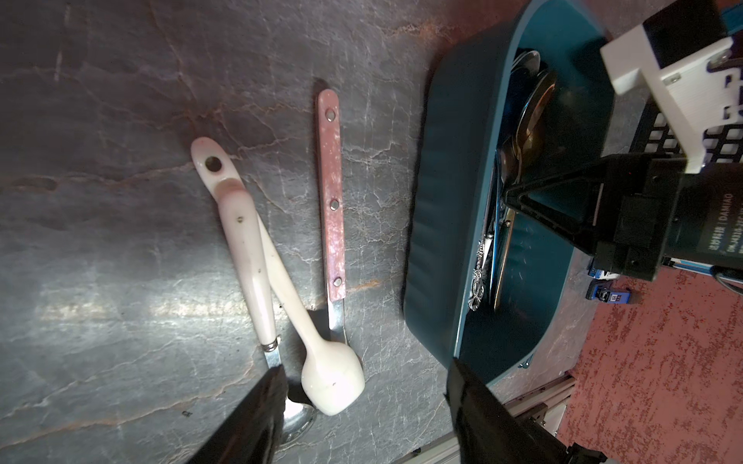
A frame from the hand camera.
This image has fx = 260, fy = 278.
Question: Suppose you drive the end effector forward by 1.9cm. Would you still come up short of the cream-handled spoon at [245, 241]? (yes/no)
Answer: yes

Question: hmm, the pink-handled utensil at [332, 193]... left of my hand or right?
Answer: left

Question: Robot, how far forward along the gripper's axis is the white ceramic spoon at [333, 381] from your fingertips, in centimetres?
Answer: 4.3cm

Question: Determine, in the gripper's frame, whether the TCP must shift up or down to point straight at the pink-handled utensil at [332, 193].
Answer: up

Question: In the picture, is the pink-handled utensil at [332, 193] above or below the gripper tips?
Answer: above

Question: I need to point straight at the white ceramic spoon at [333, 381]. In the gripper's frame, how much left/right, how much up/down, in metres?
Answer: left by 0.022m, then down by 0.064m

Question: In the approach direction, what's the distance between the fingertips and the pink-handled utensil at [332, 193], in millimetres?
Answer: 81mm

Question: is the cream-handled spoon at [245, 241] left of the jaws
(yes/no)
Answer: yes

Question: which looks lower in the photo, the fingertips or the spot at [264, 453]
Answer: the spot at [264, 453]

